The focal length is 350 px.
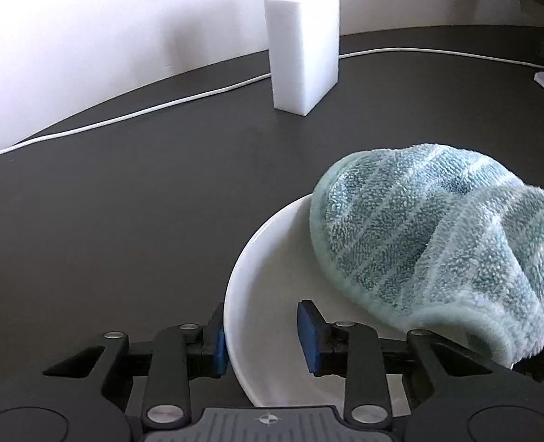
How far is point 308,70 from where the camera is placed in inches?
9.88

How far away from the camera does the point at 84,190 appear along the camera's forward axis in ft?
0.805

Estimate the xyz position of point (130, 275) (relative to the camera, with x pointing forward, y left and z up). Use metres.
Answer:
(0.195, 0.085, -0.032)

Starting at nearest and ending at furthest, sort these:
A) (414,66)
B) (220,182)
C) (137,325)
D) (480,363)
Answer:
(480,363) → (137,325) → (220,182) → (414,66)

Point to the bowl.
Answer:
(265,274)

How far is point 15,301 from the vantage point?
0.615 feet

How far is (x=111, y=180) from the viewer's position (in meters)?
0.248

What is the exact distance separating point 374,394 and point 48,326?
19.7 centimetres

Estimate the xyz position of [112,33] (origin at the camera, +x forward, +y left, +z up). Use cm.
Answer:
(28.6, 15.9, 18.9)

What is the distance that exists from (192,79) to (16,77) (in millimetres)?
197

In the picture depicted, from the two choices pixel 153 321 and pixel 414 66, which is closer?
pixel 153 321

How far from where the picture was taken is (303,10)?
0.210m

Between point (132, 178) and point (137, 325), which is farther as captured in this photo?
point (132, 178)

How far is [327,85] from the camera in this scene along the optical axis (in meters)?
0.286

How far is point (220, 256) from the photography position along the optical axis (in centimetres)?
19.9

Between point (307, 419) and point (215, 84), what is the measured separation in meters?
0.319

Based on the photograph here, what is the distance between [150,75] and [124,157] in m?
0.130

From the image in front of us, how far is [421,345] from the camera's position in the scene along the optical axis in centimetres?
8.4
